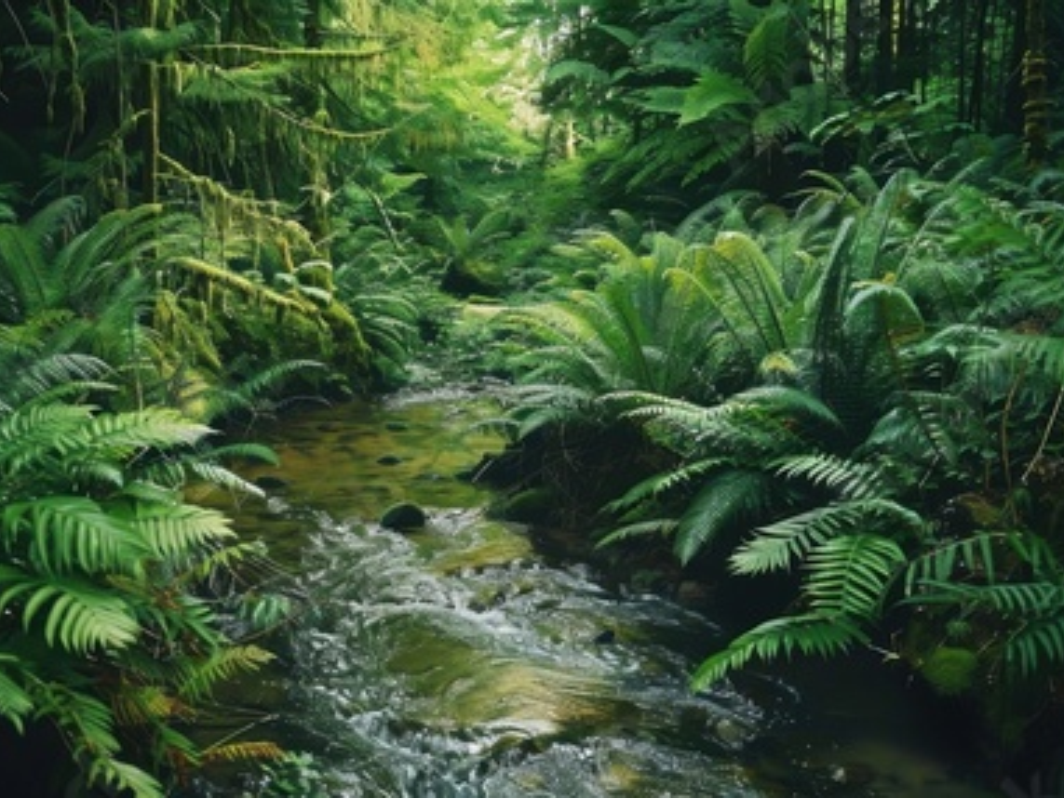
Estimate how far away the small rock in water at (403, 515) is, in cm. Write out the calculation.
Opposite edges: (379, 518), (427, 518)
Physical size ≈ 27.6 cm
Apparent size = 427 − 379 = 48 px
Focal length ≈ 1020 px
Depth = focal length × physical size ÷ apparent size = 1020 × 27.6 ÷ 48 = 586.5 cm
